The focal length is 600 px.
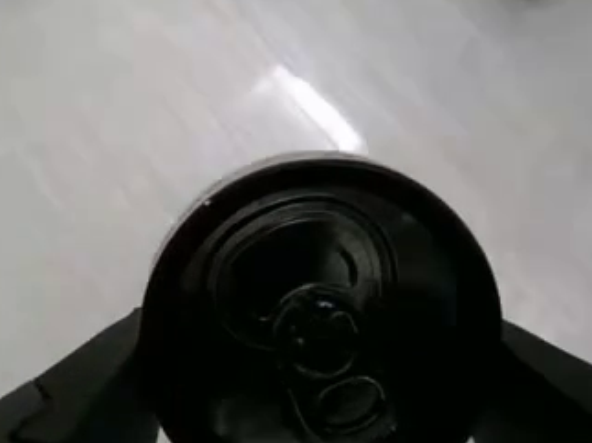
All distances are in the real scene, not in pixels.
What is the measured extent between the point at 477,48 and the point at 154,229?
158 mm

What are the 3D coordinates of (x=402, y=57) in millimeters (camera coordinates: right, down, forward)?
(45, -70, 259)

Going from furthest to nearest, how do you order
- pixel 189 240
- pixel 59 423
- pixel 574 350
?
pixel 574 350, pixel 189 240, pixel 59 423

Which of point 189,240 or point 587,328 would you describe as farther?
point 587,328

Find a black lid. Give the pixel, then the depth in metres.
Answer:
(319,332), 0.086 metres

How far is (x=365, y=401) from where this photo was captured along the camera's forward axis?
0.287ft

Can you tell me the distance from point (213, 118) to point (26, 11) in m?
0.101

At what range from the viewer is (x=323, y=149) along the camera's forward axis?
0.253 meters

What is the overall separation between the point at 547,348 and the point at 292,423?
39 mm

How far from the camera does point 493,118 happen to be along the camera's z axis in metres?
0.256

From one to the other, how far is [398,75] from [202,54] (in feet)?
0.281

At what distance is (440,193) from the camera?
25.2cm

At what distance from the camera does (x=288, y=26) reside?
0.857ft

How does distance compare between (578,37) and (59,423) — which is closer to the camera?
(59,423)

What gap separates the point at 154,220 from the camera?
0.822 feet

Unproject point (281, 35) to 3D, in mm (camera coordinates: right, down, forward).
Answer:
(-7, -81, 261)

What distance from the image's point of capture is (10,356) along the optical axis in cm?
24.2

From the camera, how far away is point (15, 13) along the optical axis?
0.864ft
